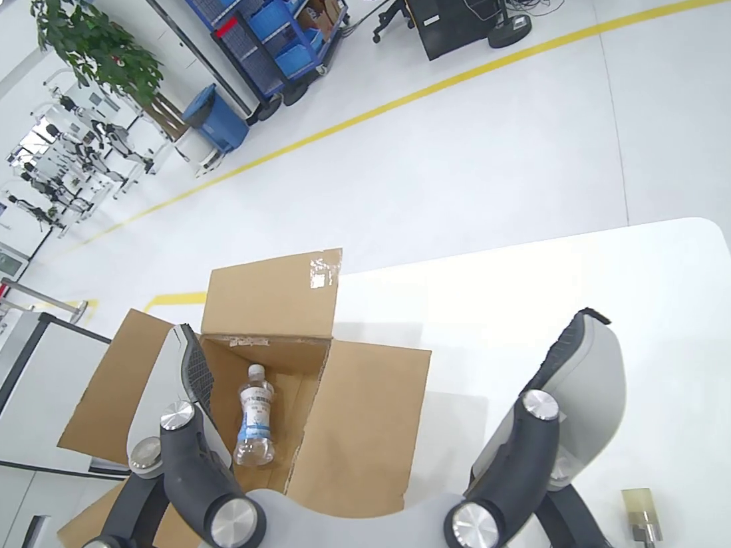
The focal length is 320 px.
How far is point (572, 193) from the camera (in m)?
1.161
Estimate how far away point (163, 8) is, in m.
2.421
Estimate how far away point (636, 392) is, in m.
0.336
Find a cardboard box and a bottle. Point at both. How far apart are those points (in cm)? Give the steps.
Cardboard box: at (345, 413), depth ≈ 33.7 cm
Bottle: at (253, 450), depth ≈ 50.9 cm
Offset across the image ≈ 19.1 cm
Depth offset = 50.9 − 33.7 = 17.2 cm
Straight-line distance = √(offset across the image² + depth offset²) = √(19.1² + 17.2²) = 25.7 cm
